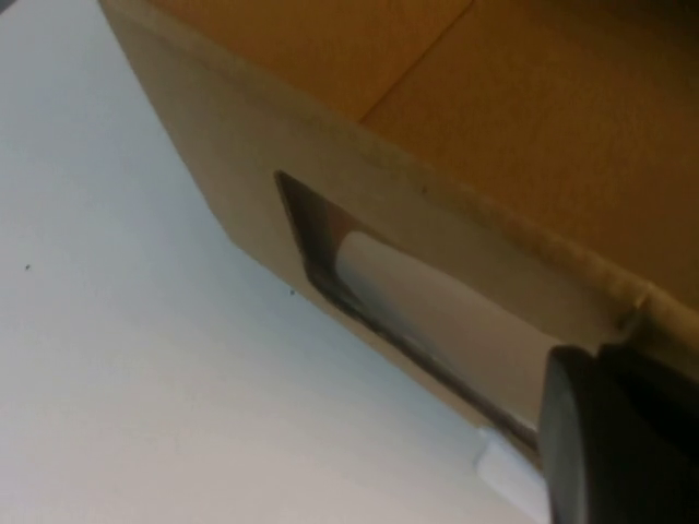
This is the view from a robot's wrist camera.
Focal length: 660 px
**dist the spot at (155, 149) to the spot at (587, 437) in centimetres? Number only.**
45.4

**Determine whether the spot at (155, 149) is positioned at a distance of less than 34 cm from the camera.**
No.

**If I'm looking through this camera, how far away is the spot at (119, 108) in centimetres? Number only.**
51.5

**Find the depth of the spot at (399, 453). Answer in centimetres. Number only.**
37.0

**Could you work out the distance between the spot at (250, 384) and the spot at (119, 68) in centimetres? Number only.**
30.2

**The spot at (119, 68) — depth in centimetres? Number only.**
53.9

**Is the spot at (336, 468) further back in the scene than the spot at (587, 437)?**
Yes.

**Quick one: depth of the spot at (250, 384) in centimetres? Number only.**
39.4

